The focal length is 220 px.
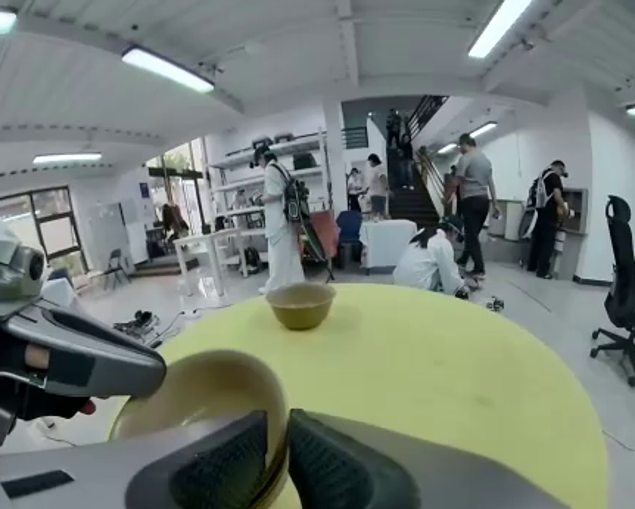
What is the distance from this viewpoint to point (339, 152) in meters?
3.733

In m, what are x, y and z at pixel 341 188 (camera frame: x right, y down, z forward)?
(0.401, -1.100, 3.799)

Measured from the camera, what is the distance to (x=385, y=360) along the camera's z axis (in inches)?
10.55

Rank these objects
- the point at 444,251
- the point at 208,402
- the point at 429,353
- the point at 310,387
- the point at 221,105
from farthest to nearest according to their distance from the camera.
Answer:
the point at 221,105 → the point at 444,251 → the point at 429,353 → the point at 310,387 → the point at 208,402

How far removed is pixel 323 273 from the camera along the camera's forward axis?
10.494ft

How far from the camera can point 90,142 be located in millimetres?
2731

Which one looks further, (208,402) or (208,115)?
(208,115)

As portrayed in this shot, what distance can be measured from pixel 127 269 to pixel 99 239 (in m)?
1.019

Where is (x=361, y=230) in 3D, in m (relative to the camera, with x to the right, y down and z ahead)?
(0.592, -0.321, 3.082)

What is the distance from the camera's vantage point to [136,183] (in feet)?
16.297

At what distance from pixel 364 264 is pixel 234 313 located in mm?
2701

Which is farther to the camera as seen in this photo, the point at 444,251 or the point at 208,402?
the point at 444,251

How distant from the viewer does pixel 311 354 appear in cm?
28.5

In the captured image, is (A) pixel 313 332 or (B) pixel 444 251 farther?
(B) pixel 444 251

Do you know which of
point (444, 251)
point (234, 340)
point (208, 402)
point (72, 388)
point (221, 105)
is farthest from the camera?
point (221, 105)

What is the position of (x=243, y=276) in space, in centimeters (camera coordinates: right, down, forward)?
(-114.7, 32.6, 336.7)

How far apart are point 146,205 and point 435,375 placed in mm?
7140

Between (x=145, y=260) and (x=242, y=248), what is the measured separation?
12.760 feet

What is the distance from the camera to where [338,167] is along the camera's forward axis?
376.5cm

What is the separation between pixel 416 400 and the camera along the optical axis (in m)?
0.202

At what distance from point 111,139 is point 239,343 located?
16.702 ft

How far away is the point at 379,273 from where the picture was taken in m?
3.057

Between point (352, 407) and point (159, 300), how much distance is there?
3.434 m
